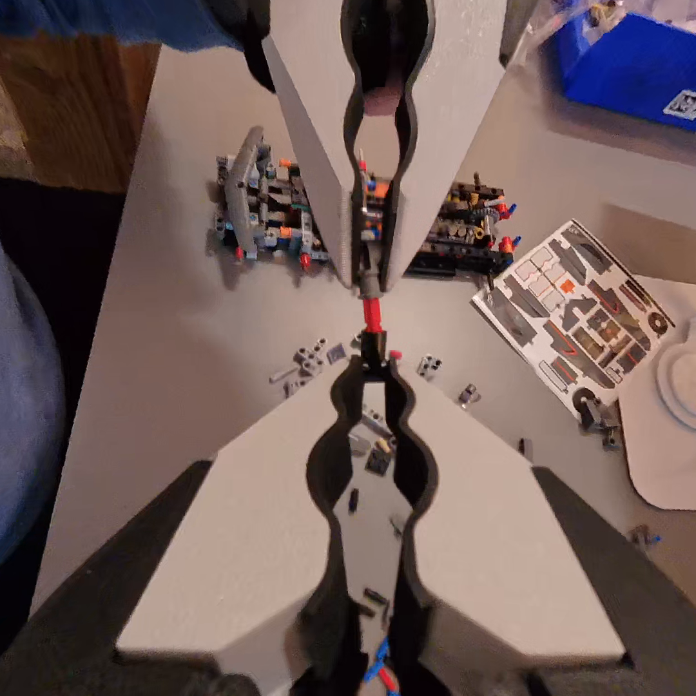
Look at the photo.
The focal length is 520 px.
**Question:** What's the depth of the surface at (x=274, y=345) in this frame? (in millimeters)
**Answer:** 401 millimeters, roughly.

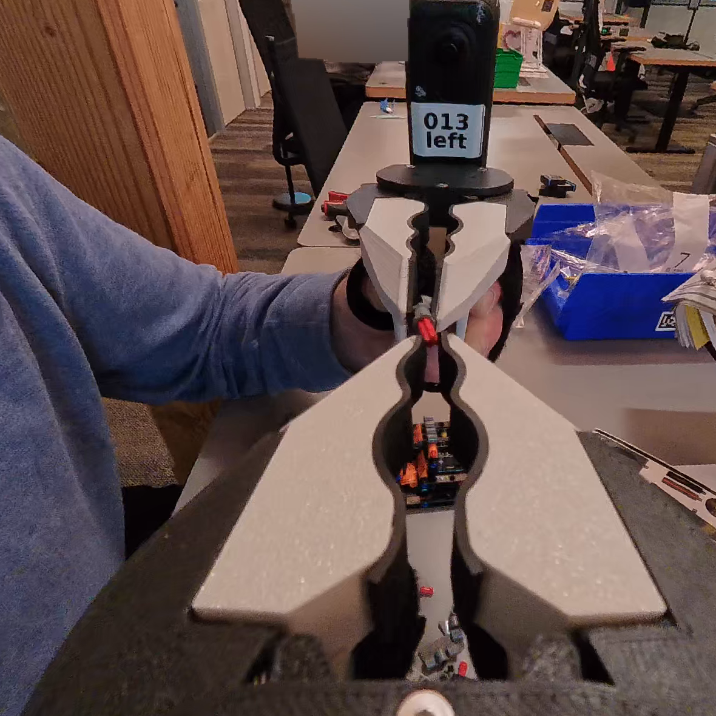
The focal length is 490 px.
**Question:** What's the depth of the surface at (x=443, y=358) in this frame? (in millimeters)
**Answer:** 125 millimeters, roughly.

